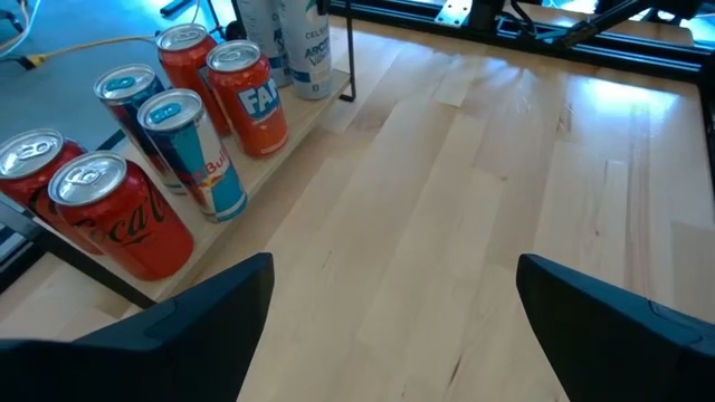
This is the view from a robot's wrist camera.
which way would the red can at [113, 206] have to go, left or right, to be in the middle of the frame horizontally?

Right

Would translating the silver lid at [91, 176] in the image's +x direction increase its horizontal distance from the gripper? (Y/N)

N

